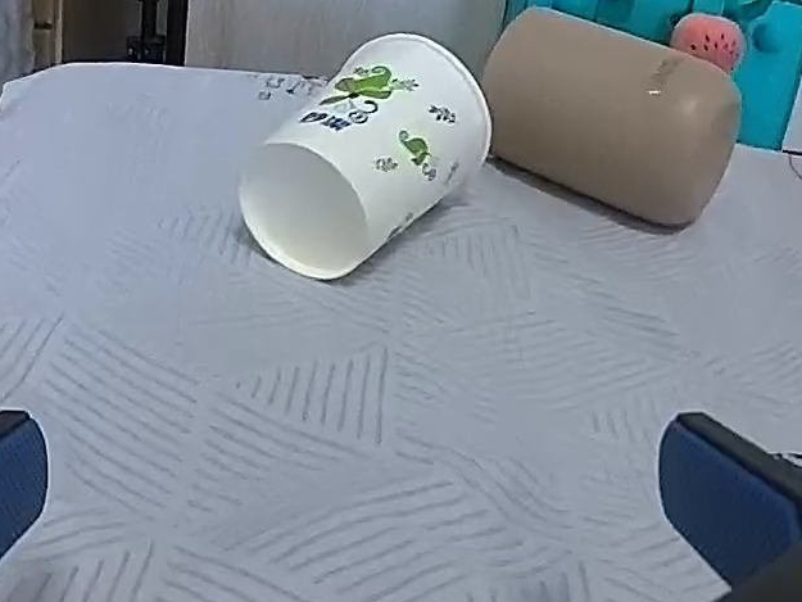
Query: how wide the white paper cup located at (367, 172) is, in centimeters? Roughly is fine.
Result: ~6 centimeters
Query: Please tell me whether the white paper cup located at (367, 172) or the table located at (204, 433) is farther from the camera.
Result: The white paper cup
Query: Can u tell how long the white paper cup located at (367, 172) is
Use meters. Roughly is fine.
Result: ~0.10 meters
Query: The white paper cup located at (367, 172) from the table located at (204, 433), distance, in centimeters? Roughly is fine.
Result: ~11 centimeters
